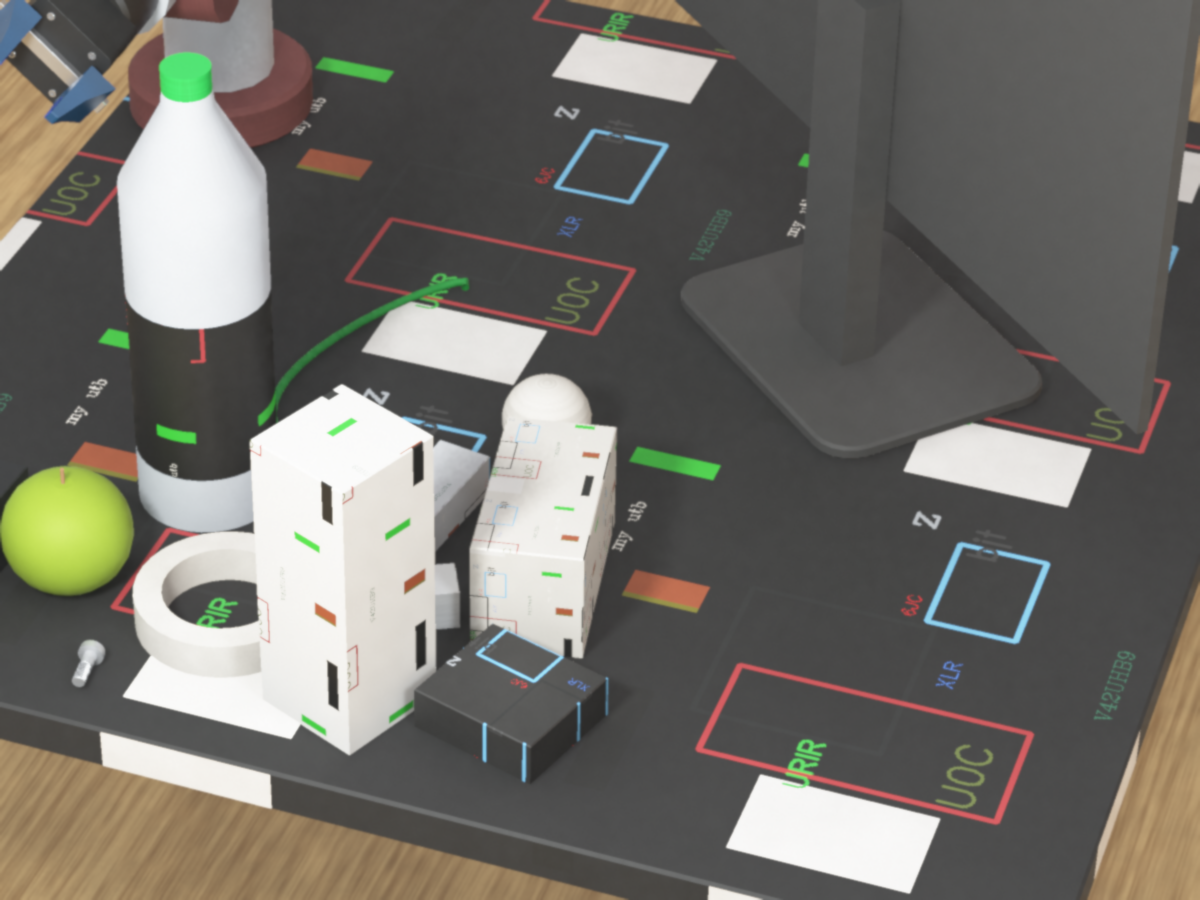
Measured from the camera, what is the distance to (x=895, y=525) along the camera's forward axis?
2365 mm

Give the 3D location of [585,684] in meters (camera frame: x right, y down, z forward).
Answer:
(-0.008, 0.136, 2.193)

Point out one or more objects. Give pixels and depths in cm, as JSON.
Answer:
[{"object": "box", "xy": [544, 533], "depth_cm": 223.0}]

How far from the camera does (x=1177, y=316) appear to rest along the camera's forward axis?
255.3 centimetres

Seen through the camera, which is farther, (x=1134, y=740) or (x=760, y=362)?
(x=760, y=362)

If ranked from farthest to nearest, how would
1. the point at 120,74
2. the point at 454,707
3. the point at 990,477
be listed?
1. the point at 120,74
2. the point at 990,477
3. the point at 454,707

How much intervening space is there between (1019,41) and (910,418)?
31.4cm

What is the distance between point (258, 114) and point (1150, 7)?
810mm

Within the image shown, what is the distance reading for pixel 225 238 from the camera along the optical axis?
2.222 metres

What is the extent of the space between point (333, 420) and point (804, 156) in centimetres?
68.3

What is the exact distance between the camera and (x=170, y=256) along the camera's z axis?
7.297 feet

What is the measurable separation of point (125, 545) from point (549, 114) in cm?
61.1

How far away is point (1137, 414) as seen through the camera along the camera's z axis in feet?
7.273

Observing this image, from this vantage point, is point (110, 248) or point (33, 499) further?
point (110, 248)

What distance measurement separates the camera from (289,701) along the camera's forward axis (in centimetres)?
220.1

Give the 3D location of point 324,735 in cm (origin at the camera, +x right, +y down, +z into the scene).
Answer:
(-16.0, 16.6, 219.2)

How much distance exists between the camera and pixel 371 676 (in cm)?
216.6

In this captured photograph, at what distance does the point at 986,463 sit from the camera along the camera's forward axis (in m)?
2.418
